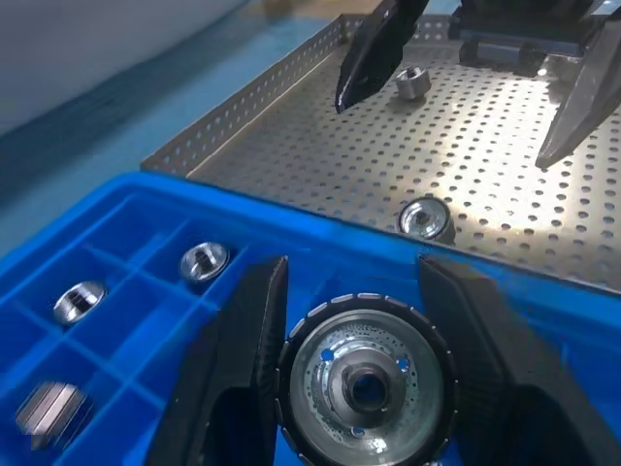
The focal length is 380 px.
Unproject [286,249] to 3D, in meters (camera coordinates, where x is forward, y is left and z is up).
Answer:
(0.225, 0.013, -0.008)

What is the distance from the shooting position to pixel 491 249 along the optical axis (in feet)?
0.82

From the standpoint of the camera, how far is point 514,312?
2.86 inches

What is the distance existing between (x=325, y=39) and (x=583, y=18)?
438 mm

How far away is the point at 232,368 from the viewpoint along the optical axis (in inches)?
2.50

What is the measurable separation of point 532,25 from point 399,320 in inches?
5.71

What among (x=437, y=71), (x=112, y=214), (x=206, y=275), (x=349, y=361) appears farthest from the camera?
(x=437, y=71)

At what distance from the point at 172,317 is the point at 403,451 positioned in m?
0.20

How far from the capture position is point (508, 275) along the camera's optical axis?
16.8 centimetres

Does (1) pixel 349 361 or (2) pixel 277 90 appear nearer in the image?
(1) pixel 349 361

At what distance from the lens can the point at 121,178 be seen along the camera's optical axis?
28.1 cm

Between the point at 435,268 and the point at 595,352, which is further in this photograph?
the point at 595,352

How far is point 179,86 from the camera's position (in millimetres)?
548

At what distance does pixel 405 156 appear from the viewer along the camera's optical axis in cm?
34.2

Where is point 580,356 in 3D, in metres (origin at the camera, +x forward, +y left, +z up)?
(0.159, -0.116, -0.051)

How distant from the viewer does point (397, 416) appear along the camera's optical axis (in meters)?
0.08

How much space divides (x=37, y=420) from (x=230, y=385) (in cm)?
17.5

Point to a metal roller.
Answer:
(361, 380)
